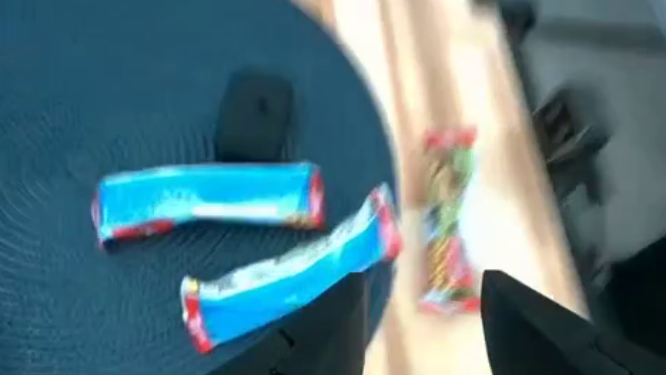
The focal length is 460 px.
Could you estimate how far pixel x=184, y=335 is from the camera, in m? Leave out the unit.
0.254
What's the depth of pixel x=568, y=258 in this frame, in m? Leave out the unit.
0.314
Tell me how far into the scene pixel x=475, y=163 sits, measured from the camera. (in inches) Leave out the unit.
13.1
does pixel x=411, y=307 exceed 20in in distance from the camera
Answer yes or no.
No
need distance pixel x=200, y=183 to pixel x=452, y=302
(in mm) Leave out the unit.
165
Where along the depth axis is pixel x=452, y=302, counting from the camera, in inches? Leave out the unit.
10.9
